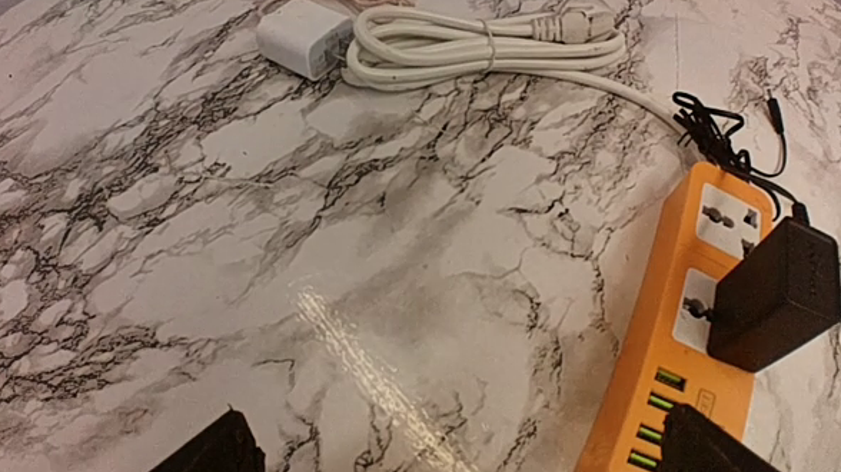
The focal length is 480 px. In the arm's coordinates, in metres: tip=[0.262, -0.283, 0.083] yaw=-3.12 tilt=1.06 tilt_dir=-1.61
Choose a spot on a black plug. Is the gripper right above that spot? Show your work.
Black plug: at (780, 299)
Spot straight below the gripper: (436, 466)
Error right in the picture ≈ 0.099 m
Error up in the picture ≈ 0.033 m
Picture right, in the arm's axes = (cos(yaw), sin(yaw)) = (cos(-3.12), sin(-3.12)) = (-1.000, -0.022)
Picture up, in the arm's axes = (-sin(yaw), cos(yaw)) = (0.022, -1.000)
Move = error right * picture right + error up * picture up = 0.099 * (-1.000, -0.022) + 0.033 * (0.022, -1.000) = (-0.098, -0.035) m
Target = tip + move = (0.262, -0.283) + (-0.098, -0.035) = (0.164, -0.318) m
Length of the move = sqrt((-0.098)^2 + (-0.035)^2) = 0.104 m
Lined up (within 0.02 m)? 0.104 >= 0.02, so no
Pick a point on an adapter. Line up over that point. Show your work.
Adapter: at (306, 37)
Spot straight below the gripper: (436, 466)
Error right in the picture ≈ -0.076 m
Error up in the picture ≈ 0.202 m
Picture right, in the arm's axes = (cos(yaw), sin(yaw)) = (cos(-3.12), sin(-3.12)) = (-1.000, -0.022)
Picture up, in the arm's axes = (-sin(yaw), cos(yaw)) = (0.022, -1.000)
Move = error right * picture right + error up * picture up = -0.076 * (-1.000, -0.022) + 0.202 * (0.022, -1.000) = (0.080, -0.200) m
Target = tip + move = (0.262, -0.283) + (0.080, -0.200) = (0.342, -0.483) m
Length of the move = sqrt(0.080^2 + (-0.200)^2) = 0.215 m
Lined up before moving (within 0.02 m)? 0.215 >= 0.02, so no
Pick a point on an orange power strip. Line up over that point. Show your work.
Orange power strip: at (717, 216)
Spot straight below the gripper: (436, 466)
Error right in the picture ≈ 0.122 m
Error up in the picture ≈ 0.092 m
Picture right, in the arm's axes = (cos(yaw), sin(yaw)) = (cos(-3.12), sin(-3.12)) = (-1.000, -0.022)
Picture up, in the arm's axes = (-sin(yaw), cos(yaw)) = (0.022, -1.000)
Move = error right * picture right + error up * picture up = 0.122 * (-1.000, -0.022) + 0.092 * (0.022, -1.000) = (-0.120, -0.095) m
Target = tip + move = (0.262, -0.283) + (-0.120, -0.095) = (0.142, -0.378) m
Length of the move = sqrt((-0.120)^2 + (-0.095)^2) = 0.153 m
Lined up before moving (within 0.02 m)? 0.153 >= 0.02, so no
